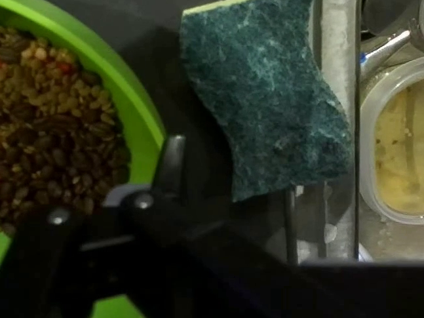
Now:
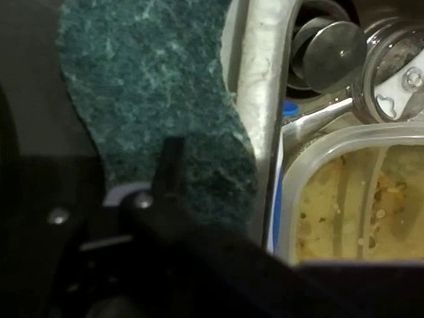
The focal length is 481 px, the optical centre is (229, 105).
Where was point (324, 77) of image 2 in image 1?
[382, 19]
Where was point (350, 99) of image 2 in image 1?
[408, 32]
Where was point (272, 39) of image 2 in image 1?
[344, 15]
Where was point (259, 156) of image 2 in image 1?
[347, 111]
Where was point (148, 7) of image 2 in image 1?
[247, 16]
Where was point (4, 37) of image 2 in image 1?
[135, 56]
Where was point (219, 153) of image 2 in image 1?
[317, 117]
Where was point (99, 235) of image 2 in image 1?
on the gripper
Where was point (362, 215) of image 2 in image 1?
out of view
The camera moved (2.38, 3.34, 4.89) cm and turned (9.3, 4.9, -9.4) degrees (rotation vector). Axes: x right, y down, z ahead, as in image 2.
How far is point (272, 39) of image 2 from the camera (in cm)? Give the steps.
Same point in image 1: (344, 15)
Lens distortion: small
Without the rotation = (344, 15) rotated by (-9.3, -4.9, 9.4) degrees = (306, 111)
Disparity in y = 111 - 39 = 72 px
Pixels from centre = 111 - 105 = 6 px
Depth = (focal length * move down - pixels from centre * move ahead) / disparity = (481 * 3.34 - 6 * 4.89) / 72 = (1606.54 - 29.34) / 72 = 1577.2 / 72 = 21.9 cm
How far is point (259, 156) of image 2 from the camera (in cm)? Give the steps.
Same point in image 1: (347, 111)
Lens distortion: small
Without the rotation = (347, 111) rotated by (-9.3, -4.9, 9.4) degrees = (297, 205)
Disparity in y = 205 - 156 = 49 px
Pixels from centre = 205 - 105 = 100 px
Depth = (focal length * move down - pixels from centre * move ahead) / disparity = (481 * 3.34 - 100 * 4.89) / 49 = (1606.54 - 489) / 49 = 1117.54 / 49 = 22.8 cm
